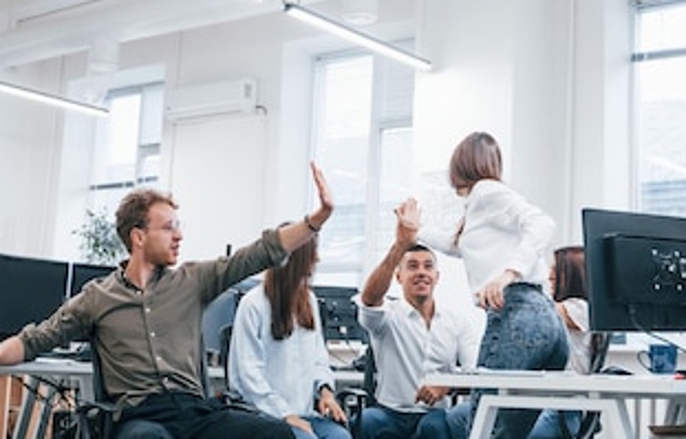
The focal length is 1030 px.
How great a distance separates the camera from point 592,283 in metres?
2.63

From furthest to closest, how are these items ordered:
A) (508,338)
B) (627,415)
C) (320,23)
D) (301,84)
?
(301,84)
(320,23)
(508,338)
(627,415)

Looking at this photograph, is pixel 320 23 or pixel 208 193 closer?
pixel 320 23

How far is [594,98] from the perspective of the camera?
6986 mm

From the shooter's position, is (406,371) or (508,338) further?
(406,371)

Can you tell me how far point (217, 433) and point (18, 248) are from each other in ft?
25.5

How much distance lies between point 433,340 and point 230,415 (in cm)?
124

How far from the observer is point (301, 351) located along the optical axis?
11.3 feet

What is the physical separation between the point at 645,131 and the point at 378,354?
158 inches

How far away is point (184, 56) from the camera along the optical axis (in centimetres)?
933

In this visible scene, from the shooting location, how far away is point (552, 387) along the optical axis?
2.26 metres

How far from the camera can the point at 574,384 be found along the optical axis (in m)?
2.25

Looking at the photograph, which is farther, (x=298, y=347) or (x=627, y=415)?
(x=298, y=347)

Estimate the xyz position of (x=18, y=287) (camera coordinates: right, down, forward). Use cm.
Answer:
(-116, 25, 372)

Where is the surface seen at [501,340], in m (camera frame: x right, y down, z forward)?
(0.43, 0.33, 2.80)

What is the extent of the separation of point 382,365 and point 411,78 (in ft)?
15.7

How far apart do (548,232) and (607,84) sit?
4.42 m

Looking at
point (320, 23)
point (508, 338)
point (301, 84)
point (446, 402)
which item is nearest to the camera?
point (508, 338)

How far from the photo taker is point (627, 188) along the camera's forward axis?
705 centimetres

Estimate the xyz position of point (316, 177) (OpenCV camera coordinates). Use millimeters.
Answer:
(-75, -119, 2944)

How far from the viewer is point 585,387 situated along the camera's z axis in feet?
7.35

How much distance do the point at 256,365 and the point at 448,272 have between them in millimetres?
3620

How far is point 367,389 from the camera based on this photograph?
3885 millimetres
